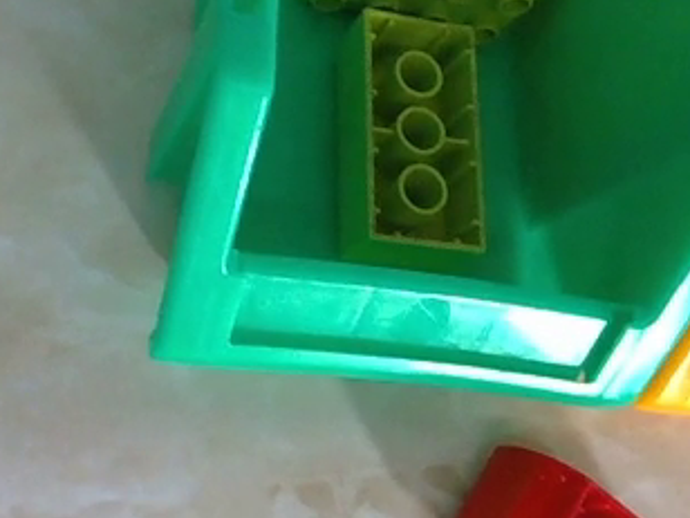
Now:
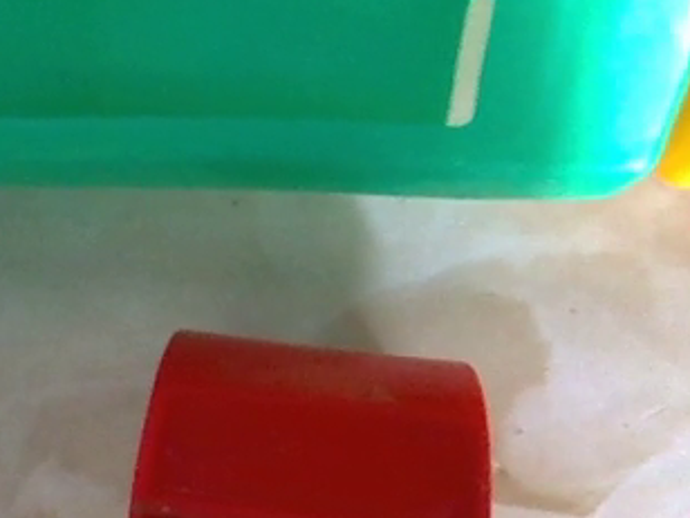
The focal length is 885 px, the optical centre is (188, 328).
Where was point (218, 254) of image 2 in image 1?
[434, 416]
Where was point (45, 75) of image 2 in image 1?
[466, 350]
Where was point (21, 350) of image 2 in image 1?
[353, 452]
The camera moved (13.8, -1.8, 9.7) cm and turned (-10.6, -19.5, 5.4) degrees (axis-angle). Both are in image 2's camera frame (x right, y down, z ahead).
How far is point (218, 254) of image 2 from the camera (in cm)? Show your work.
Same point in image 1: (434, 416)
Lens distortion: small
Without the rotation = (434, 416) rotated by (10.6, 19.5, -5.4) degrees = (810, 207)
Disparity in x = 810 − 218 = 592 px
Pixels from centre = 810 − 188 = 622 px
Depth = (focal length × move right − pixels from centre × move ahead) / disparity = (885 × 13.8 − 622 × 9.7) / 592 = (12213 − 6033.4) / 592 = 6179.6 / 592 = 10.4 cm
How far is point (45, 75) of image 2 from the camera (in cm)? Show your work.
Same point in image 1: (466, 350)
Lens distortion: small
Without the rotation = (466, 350) rotated by (10.6, 19.5, -5.4) degrees = (855, 123)
Disparity in x = 855 − 45 = 810 px
Pixels from centre = 855 − 188 = 667 px
Depth = (focal length × move right − pixels from centre × move ahead) / disparity = (885 × 13.8 − 667 × 9.7) / 810 = (12213 − 6469.9) / 810 = 5743.1 / 810 = 7.1 cm
